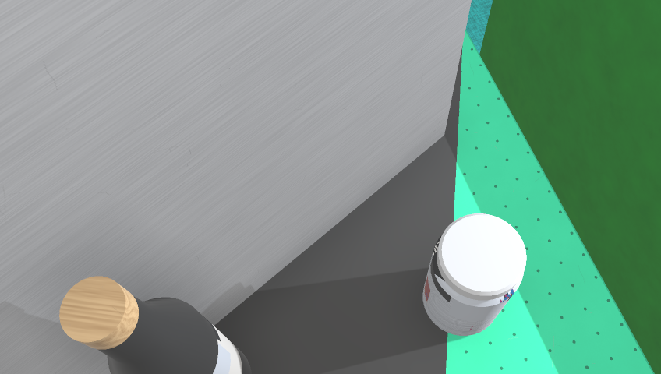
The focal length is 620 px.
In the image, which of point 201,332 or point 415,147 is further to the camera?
point 415,147

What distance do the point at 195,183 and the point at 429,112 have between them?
23.2cm

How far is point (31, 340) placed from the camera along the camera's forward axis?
330 millimetres

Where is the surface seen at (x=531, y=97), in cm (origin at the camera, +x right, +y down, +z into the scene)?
(41.9, -18.6, 128.8)

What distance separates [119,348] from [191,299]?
0.14 meters

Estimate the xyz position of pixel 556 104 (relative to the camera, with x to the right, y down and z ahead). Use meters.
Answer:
(0.436, -0.158, 1.192)

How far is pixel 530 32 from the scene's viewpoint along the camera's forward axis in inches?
47.32

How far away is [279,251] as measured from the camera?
487 millimetres

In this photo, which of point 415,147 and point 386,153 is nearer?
point 386,153

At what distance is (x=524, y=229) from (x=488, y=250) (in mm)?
142

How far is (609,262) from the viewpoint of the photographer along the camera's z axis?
1.19 m

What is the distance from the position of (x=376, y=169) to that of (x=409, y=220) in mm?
59

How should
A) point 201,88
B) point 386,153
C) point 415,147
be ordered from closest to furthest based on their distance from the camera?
1. point 201,88
2. point 386,153
3. point 415,147

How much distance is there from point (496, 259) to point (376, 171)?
0.15 metres

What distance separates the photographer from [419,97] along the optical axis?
462 mm

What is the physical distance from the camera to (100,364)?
1.341 ft

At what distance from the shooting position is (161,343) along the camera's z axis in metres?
0.32

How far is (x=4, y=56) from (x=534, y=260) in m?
0.43

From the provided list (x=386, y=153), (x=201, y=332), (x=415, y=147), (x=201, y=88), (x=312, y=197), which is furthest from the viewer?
(x=415, y=147)

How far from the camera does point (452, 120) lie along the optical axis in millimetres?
571

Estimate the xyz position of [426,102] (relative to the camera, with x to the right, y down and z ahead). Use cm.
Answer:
(7.4, -6.5, 47.8)

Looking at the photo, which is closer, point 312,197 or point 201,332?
point 201,332

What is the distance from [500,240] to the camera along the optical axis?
1.301ft
